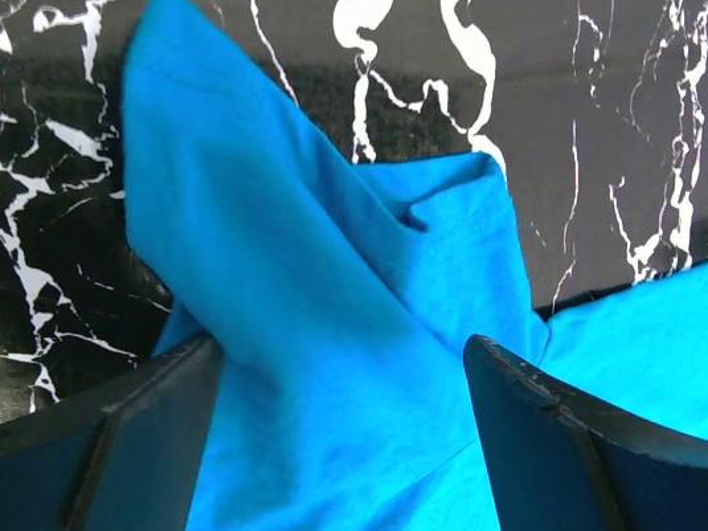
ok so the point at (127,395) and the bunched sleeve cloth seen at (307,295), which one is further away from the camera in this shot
bunched sleeve cloth seen at (307,295)
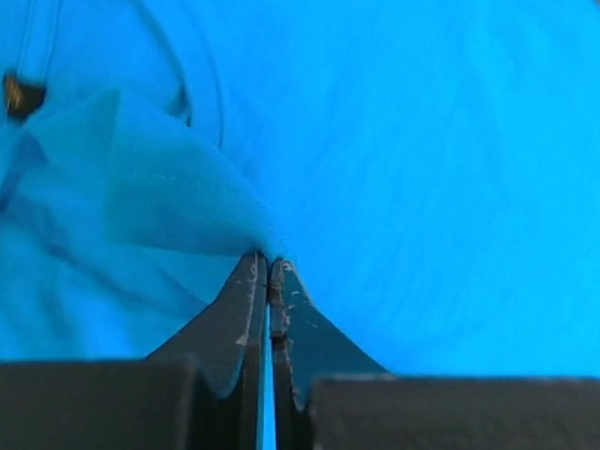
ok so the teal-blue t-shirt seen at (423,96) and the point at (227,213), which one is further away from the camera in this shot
teal-blue t-shirt seen at (423,96)
